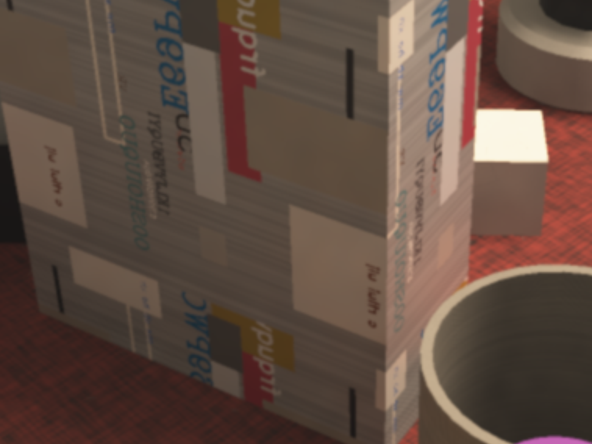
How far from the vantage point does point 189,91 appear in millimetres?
430

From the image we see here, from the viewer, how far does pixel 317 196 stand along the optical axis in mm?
423

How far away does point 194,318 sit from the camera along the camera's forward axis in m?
0.489

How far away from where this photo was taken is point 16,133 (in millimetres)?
489

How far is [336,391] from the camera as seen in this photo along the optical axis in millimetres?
467

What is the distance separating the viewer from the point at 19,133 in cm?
48.8
